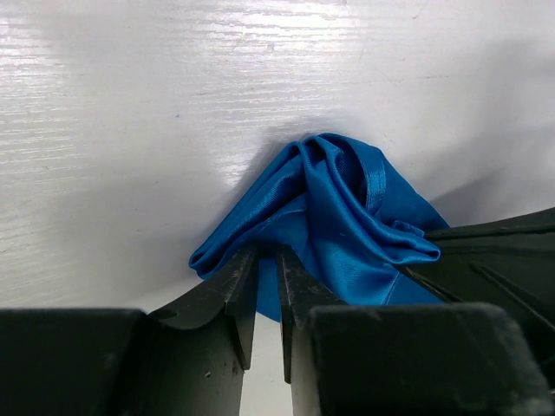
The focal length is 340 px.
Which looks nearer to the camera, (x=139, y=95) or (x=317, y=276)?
(x=139, y=95)

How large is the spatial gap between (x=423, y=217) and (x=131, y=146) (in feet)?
0.45

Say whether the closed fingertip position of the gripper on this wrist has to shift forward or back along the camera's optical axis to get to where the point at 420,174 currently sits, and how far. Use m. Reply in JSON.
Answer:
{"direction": "forward", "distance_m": 0.032}

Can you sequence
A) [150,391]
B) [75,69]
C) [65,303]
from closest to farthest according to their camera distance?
[150,391] → [75,69] → [65,303]

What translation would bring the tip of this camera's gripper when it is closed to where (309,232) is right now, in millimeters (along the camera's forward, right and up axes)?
(4, 19, 7)

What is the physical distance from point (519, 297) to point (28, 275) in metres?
0.20

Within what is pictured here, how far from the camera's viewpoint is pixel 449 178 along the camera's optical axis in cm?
19.3

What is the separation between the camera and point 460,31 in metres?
0.16

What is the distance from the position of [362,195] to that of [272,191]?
0.119 ft

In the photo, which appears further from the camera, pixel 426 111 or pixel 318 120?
pixel 426 111

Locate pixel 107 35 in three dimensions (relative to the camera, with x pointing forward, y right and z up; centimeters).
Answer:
(10.3, -5.3, 5.4)

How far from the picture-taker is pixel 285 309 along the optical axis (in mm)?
79

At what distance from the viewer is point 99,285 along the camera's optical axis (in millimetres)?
133

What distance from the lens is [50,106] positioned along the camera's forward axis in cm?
10.4

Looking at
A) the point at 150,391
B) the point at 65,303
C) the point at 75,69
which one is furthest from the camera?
the point at 65,303

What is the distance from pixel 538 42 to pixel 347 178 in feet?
0.46

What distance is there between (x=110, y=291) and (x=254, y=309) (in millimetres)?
58

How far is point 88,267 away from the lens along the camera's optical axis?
0.13 meters

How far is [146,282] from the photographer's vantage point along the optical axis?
141mm

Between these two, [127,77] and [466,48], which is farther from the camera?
[466,48]

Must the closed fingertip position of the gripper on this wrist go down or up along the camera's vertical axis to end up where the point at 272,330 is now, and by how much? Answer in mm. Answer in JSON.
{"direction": "down", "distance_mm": 48}

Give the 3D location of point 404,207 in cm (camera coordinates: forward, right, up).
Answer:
(16.3, 6.0, 0.3)

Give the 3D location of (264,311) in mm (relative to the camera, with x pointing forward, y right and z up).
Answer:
(161, -7, -47)

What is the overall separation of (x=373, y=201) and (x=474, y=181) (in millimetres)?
105

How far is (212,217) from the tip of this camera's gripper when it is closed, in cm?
2.8

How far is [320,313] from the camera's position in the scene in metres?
0.04

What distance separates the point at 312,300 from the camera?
0.09 meters
